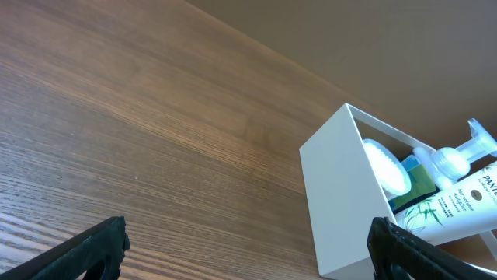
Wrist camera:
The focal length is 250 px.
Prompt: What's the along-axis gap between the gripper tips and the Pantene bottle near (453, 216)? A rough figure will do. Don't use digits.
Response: Fourteen centimetres

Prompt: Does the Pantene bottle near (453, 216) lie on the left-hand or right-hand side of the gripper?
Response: Right

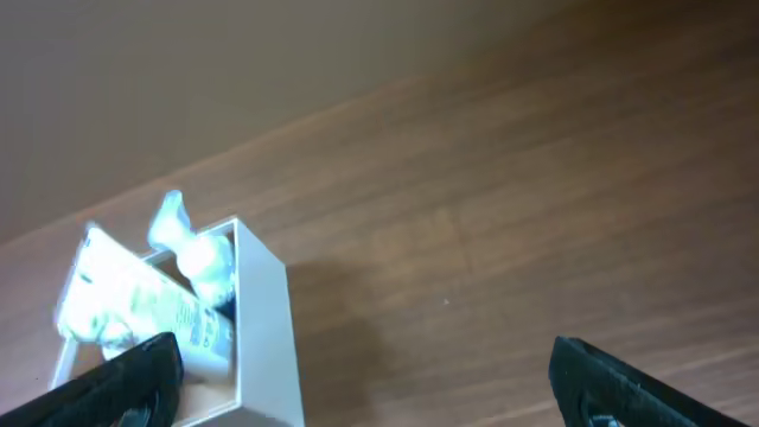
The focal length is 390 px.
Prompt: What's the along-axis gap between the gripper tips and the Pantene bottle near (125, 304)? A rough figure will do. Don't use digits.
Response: Thirteen centimetres

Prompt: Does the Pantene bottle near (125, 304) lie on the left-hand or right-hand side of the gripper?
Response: Left

